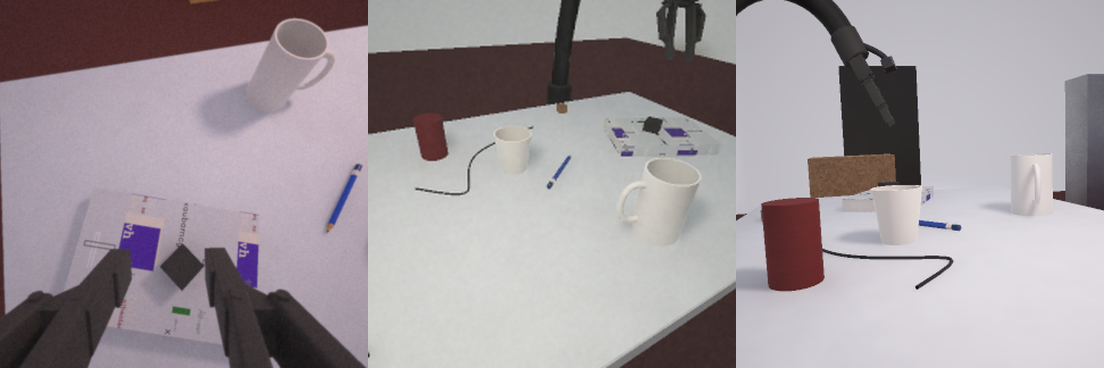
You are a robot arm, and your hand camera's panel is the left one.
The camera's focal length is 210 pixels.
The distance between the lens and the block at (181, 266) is 250 mm.
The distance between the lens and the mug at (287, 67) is 306 mm.
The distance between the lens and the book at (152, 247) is 278 mm.
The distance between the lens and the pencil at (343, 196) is 345 mm.
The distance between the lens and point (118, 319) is 249 mm.
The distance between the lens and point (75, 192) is 319 mm.
